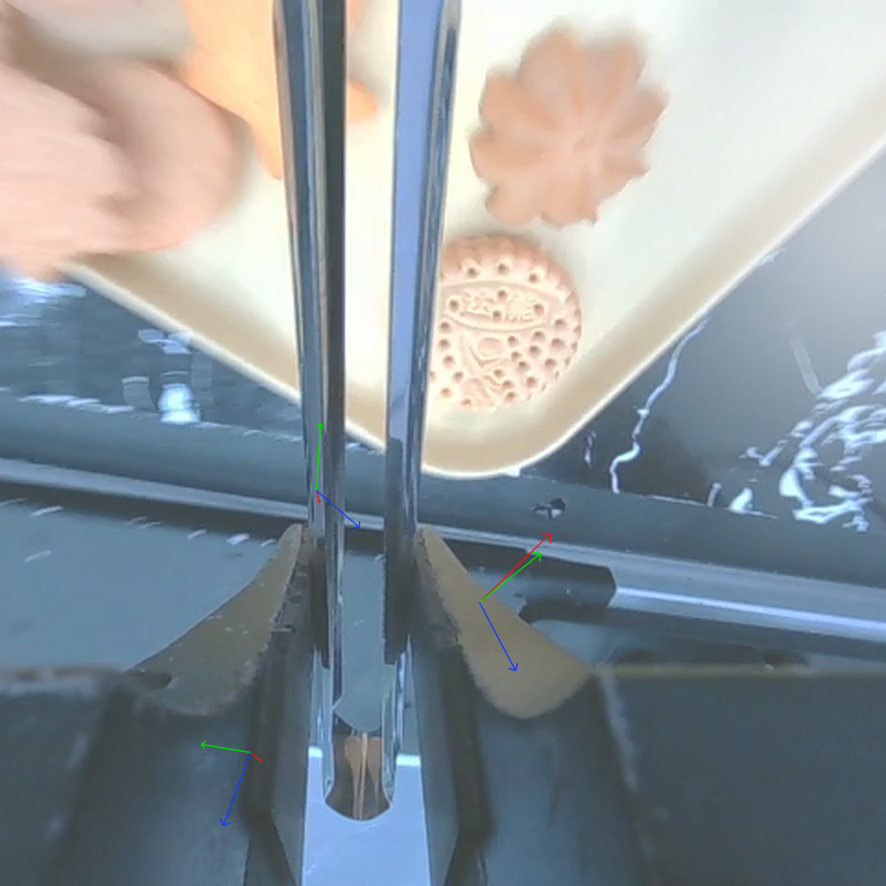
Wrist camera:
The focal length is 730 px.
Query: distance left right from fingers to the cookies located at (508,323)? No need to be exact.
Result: 37 mm right
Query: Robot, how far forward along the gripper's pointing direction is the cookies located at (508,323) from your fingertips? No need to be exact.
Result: approximately 66 mm
